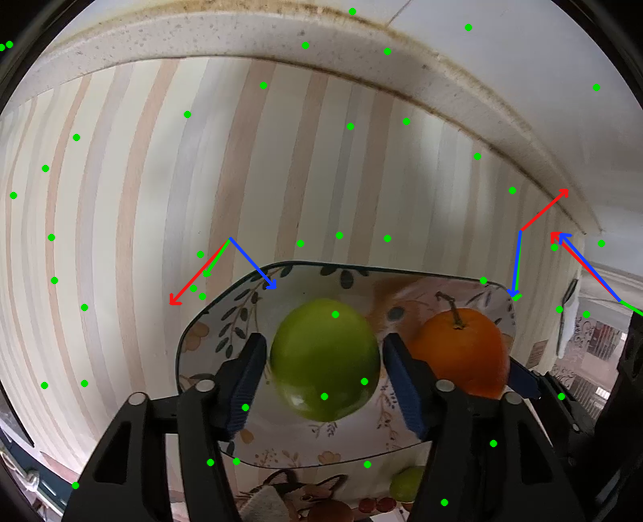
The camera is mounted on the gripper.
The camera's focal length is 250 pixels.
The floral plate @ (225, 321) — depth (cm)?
Approximately 11.9 cm
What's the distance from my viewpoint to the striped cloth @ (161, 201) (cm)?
Approximately 11.2 cm
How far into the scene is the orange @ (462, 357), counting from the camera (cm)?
Approximately 10.8 cm
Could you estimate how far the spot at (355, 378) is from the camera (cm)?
Approximately 10.1 cm
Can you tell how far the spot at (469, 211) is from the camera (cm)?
Approximately 16.8 cm
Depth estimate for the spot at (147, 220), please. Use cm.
Approximately 11.2 cm
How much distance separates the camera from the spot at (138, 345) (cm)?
Approximately 12.3 cm
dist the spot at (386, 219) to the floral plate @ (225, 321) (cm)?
Approximately 11.3 cm
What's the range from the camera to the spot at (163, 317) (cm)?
Approximately 12.6 cm
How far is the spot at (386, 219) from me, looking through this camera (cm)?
Approximately 15.0 cm
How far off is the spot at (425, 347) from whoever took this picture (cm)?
Approximately 12.3 cm
